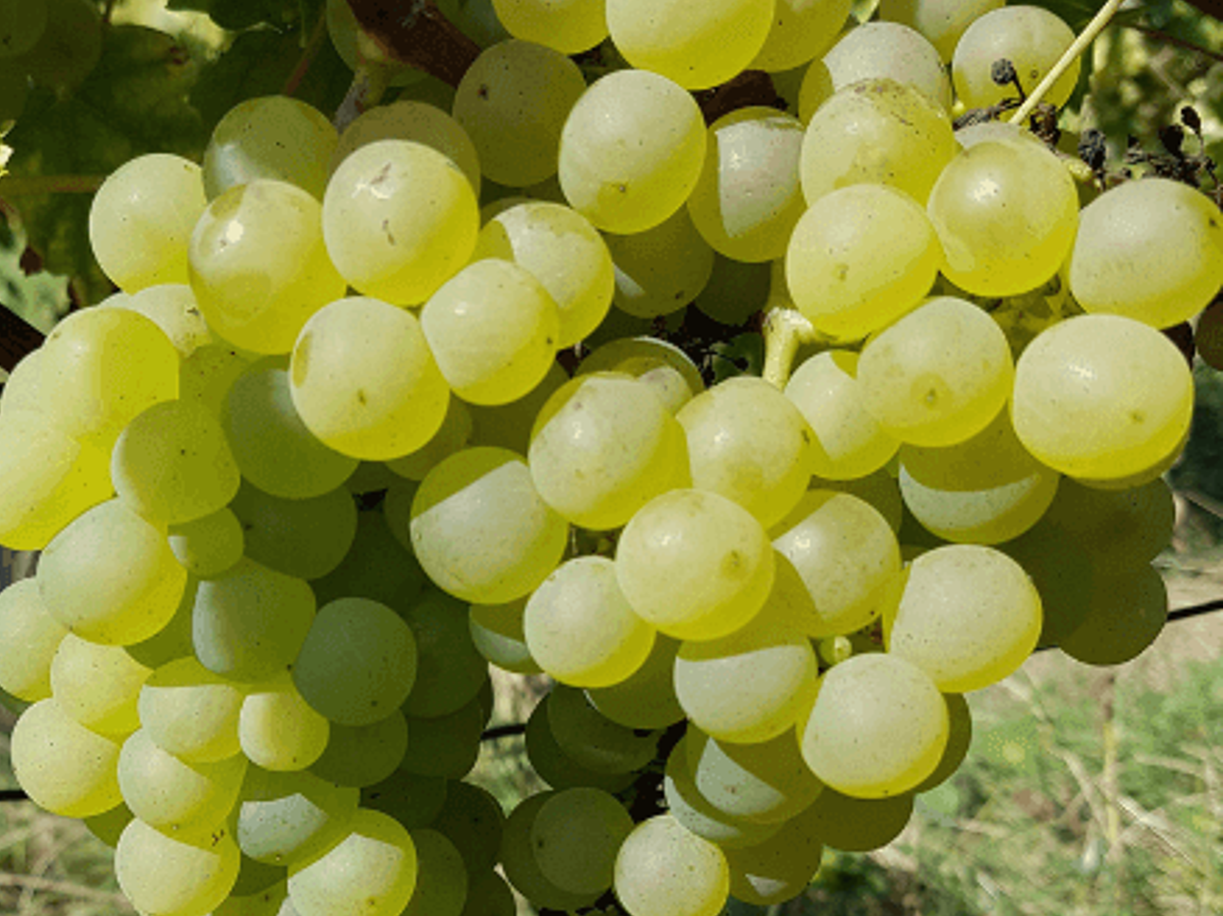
estimated depth of the pale yellow grape @ [1101, 397] (inches): 7
